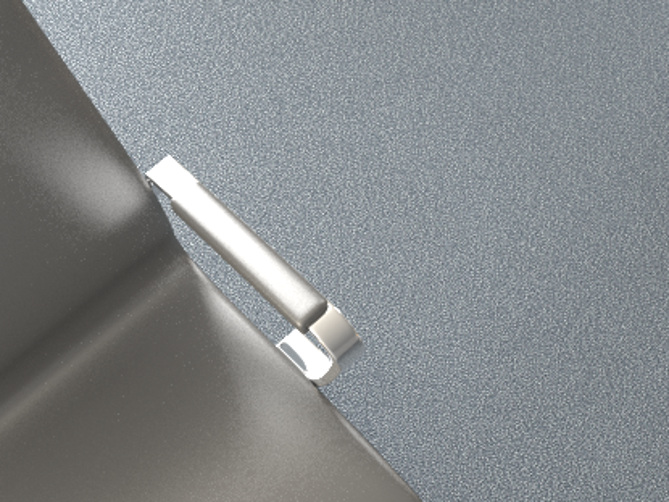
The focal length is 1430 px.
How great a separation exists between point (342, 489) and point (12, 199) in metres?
0.53

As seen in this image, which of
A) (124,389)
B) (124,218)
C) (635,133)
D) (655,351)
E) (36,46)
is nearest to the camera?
(36,46)

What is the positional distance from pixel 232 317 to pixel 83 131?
14.6 inches

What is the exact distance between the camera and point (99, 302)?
6.41ft

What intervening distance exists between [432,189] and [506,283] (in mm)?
226

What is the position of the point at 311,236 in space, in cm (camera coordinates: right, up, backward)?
(-4, 2, -256)

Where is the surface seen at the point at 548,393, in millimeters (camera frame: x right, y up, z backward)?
(361, -238, -2381)

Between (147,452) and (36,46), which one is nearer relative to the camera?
(36,46)

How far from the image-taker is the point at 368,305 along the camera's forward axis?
2491 millimetres

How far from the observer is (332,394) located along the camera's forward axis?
7.98 ft

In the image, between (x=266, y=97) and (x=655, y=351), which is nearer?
(x=655, y=351)

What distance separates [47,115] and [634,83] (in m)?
1.28

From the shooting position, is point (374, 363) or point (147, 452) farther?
point (374, 363)

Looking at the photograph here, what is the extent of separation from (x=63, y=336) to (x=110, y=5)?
1.05 m

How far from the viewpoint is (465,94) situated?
8.66 feet

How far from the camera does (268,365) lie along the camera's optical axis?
1.90 metres

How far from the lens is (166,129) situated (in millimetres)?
2693

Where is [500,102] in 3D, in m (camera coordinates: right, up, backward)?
(0.30, 0.27, -2.62)

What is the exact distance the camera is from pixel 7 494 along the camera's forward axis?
190 cm

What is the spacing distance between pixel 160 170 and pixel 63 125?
18 centimetres

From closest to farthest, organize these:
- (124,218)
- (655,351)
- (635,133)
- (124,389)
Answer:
(124,218) < (124,389) < (655,351) < (635,133)

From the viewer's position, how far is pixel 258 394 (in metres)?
1.88

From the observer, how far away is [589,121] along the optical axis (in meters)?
2.58
